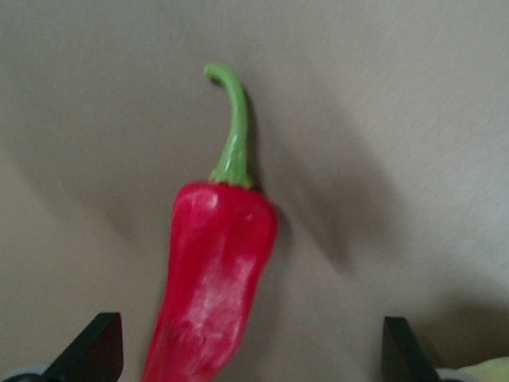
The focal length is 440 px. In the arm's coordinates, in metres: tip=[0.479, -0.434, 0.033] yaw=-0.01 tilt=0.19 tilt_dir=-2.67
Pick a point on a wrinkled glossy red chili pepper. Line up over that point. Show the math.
Wrinkled glossy red chili pepper: pixel (205, 309)
Going straight down, the gripper lands at: (271, 299)
Gap right in the image ≈ -0.018 m
Gap up in the image ≈ 0.011 m (measured parallel to the ground, though from here the point appears below the landing spot)
Image right, in the arm's axes = (cos(yaw), sin(yaw)) = (cos(-0.01), sin(-0.01)) = (1.000, -0.010)
Image up, in the arm's axes = (-sin(yaw), cos(yaw)) = (0.010, 1.000)
Move = gap right × image right + gap up × image up = -0.018 × (1.000, -0.010) + 0.011 × (0.010, 1.000) = (-0.018, 0.011) m
Target = tip + move = (0.479, -0.434) + (-0.018, 0.011) = (0.461, -0.423) m
Distance to move = √((-0.018)² + 0.011²) = 0.021 m
Already lined up (within 0.02 m)? 0.021 ≥ 0.02, so no
